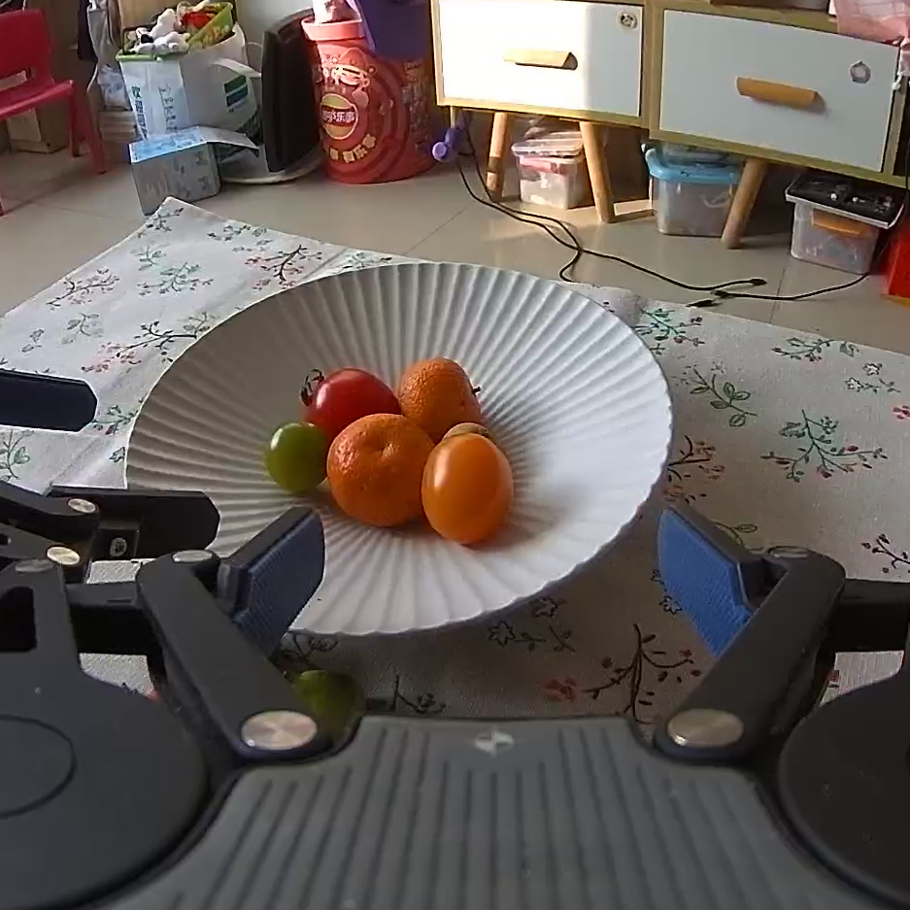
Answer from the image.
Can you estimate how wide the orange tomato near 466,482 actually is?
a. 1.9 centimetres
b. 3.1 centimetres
b. 3.1 centimetres

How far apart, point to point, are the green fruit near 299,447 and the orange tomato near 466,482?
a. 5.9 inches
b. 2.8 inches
b. 2.8 inches

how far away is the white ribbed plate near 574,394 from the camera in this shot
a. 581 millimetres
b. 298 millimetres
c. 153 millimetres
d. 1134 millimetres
b. 298 millimetres

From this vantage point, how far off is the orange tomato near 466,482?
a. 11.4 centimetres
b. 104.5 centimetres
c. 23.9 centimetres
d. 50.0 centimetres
c. 23.9 centimetres

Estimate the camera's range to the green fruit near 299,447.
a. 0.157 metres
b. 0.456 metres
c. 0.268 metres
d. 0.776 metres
c. 0.268 metres

